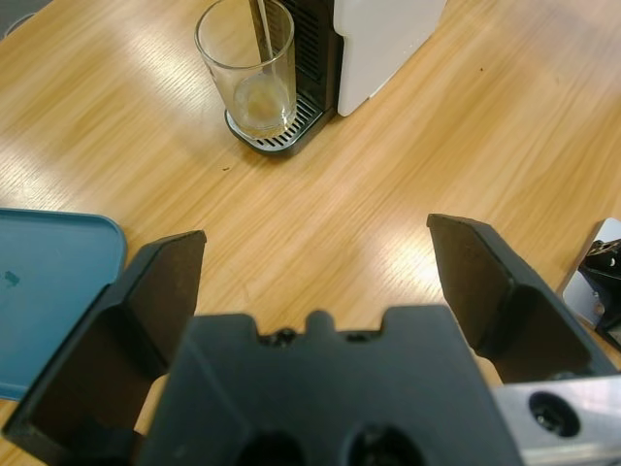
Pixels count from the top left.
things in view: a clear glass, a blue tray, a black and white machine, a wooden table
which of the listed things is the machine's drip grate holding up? glass
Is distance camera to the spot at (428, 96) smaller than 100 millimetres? no
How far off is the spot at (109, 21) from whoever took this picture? From where the picture was taken, the spot at (109, 21) is about 348 millimetres away.
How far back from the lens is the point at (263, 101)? From the lens, the point at (263, 101) is about 238 millimetres away.
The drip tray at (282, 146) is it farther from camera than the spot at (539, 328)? yes
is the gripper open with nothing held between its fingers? yes, the gripper's fingers are apart with nothing between them.
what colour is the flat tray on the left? blue
